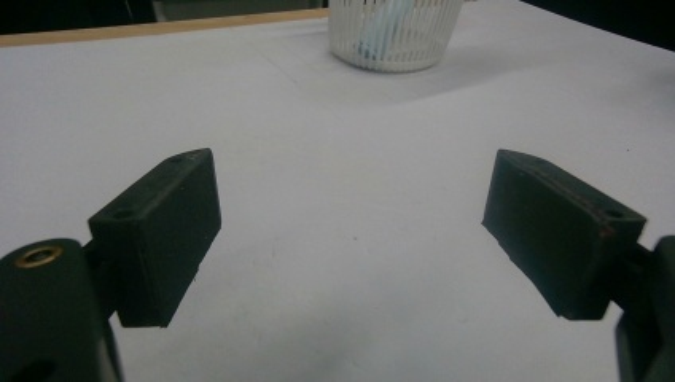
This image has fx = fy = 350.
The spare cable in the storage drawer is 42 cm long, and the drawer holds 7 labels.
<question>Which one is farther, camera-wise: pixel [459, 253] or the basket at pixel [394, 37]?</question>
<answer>The farther one is the basket at pixel [394, 37].</answer>
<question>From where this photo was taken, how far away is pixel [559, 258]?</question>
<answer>Its depth is about 79 mm.</answer>
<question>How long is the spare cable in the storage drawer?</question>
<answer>42 cm</answer>
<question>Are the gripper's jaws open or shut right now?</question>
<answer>The gripper is open, with a wide gap between its two jaws.</answer>
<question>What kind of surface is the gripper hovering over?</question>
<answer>A plain white tabletop</answer>
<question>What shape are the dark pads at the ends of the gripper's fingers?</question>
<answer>They are blocky, roughly rectangular shapes.</answer>
